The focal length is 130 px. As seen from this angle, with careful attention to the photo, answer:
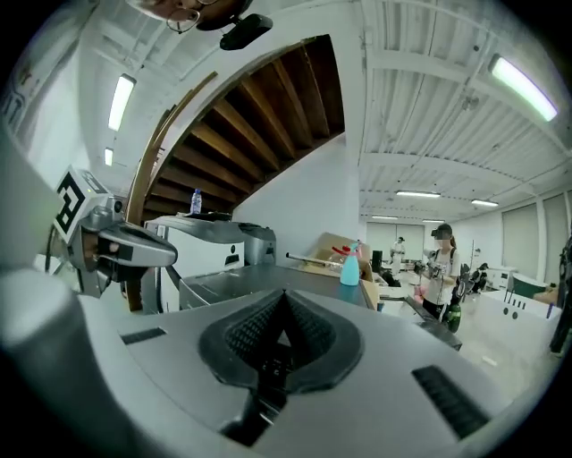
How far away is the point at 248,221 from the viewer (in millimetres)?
1978

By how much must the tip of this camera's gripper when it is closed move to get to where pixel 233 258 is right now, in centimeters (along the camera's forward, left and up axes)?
(70.5, 33.1, -16.0)

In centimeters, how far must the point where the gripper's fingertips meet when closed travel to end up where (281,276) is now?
52.8

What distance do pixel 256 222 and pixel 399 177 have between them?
325.3cm

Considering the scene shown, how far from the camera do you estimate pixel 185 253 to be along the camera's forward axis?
23.04 inches

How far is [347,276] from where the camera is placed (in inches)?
21.30

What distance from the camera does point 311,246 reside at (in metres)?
1.69

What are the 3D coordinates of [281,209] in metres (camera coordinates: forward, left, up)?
(1.836, 0.082, 0.202)

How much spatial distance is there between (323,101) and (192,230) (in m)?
1.79

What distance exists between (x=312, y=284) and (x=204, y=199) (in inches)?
75.75

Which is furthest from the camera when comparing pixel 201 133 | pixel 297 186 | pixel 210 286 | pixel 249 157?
pixel 297 186

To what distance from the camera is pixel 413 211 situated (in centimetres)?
399.9

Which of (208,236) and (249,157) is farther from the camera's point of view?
(249,157)

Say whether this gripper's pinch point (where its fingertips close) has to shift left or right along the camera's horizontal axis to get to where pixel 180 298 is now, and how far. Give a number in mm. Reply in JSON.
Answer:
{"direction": "left", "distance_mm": 352}

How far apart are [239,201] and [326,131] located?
1597 millimetres

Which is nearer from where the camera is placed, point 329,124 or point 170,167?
point 170,167

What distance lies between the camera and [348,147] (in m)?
1.68

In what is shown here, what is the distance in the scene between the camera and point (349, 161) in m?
1.65

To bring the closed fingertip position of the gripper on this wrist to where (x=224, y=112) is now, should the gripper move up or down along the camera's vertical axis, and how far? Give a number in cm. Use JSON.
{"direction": "up", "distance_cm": 96.9}

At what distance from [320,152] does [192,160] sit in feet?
5.15

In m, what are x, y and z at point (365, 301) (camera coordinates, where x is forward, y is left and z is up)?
(0.368, -0.256, -0.252)

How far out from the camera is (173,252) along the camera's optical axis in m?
0.15

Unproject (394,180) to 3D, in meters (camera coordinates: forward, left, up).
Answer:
(2.678, -2.594, 1.067)

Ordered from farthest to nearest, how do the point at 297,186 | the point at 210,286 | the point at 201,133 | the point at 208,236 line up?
the point at 297,186 → the point at 201,133 → the point at 208,236 → the point at 210,286

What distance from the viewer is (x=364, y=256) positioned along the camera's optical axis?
132.2 centimetres

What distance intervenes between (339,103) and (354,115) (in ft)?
0.82
